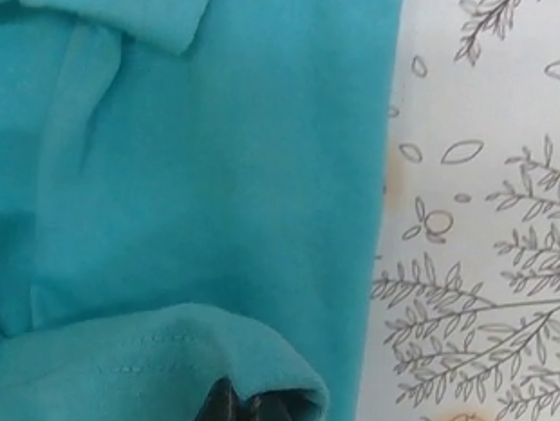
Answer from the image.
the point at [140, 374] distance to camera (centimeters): 16
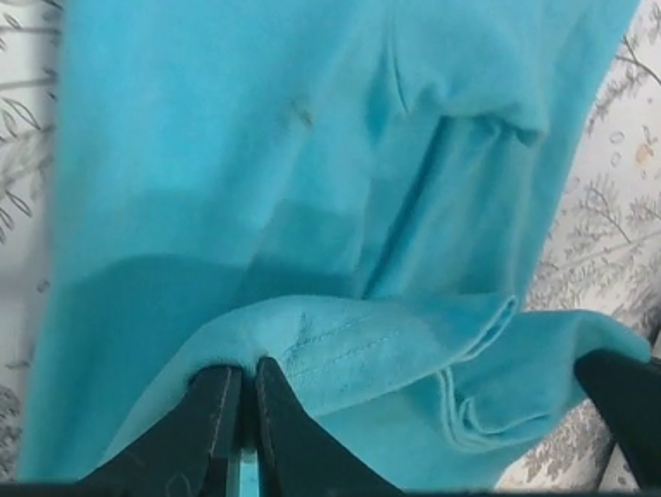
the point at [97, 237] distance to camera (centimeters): 16
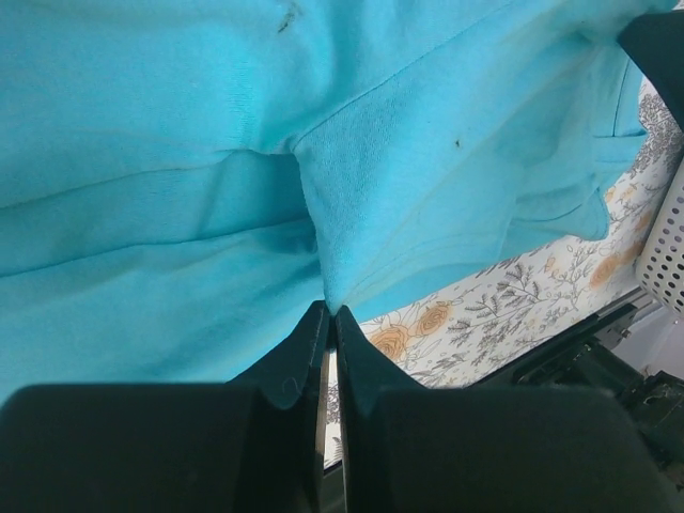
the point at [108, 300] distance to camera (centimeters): 16
